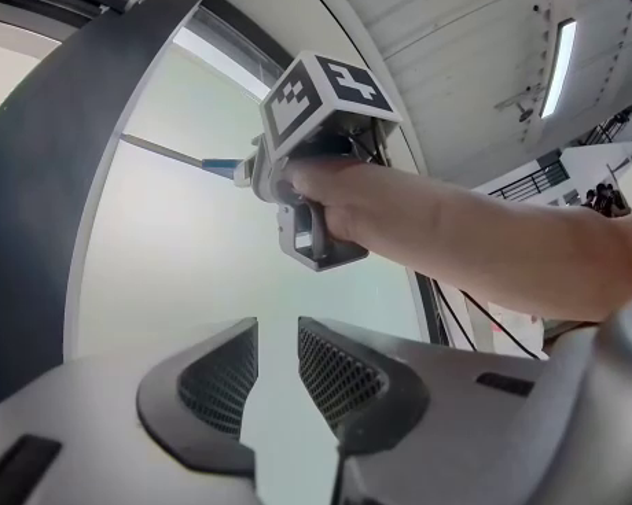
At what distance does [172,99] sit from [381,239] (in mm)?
427

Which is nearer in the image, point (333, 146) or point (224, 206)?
point (333, 146)

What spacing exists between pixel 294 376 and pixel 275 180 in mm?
344

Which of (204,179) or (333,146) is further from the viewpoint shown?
(204,179)

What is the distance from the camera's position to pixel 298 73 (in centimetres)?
11.6

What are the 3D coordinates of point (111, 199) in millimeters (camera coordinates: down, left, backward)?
(-56, 241, -170)

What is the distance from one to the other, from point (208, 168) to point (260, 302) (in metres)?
0.235

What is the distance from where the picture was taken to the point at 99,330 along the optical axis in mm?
140

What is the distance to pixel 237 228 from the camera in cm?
33.3

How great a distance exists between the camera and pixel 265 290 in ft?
1.154

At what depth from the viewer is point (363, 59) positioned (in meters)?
0.933

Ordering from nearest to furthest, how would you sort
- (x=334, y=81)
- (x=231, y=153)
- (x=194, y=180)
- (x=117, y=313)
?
(x=334, y=81) → (x=117, y=313) → (x=194, y=180) → (x=231, y=153)

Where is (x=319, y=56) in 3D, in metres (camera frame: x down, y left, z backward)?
(-0.141, -0.009, -0.113)

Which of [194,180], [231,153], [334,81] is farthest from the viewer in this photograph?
[231,153]

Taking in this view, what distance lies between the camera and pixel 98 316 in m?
0.141

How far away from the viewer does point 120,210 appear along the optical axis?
7.00 inches

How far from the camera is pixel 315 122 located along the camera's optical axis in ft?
0.377

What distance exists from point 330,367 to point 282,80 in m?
0.192

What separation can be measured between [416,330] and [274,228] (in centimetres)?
125.9

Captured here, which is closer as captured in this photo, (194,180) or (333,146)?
(333,146)

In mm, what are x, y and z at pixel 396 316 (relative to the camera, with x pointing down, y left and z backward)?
(299, -374, -965)

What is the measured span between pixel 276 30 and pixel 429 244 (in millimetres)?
1192

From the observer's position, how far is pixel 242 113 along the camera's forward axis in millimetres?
432
